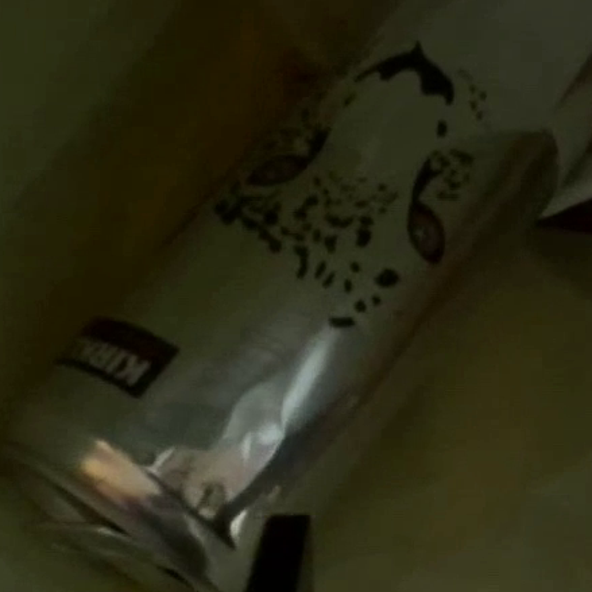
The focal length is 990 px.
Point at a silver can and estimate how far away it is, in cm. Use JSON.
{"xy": [202, 393], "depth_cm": 16.7}
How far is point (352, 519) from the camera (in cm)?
20.2
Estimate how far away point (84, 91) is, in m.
0.185
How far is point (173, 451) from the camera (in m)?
0.165
